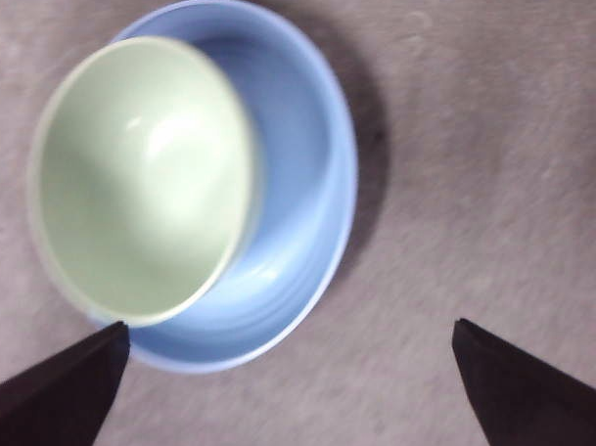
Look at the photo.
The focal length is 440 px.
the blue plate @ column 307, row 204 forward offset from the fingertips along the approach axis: 126 mm
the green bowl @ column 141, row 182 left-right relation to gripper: Left
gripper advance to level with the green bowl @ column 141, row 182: 166 mm
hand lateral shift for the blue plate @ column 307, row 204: Right by 9 mm
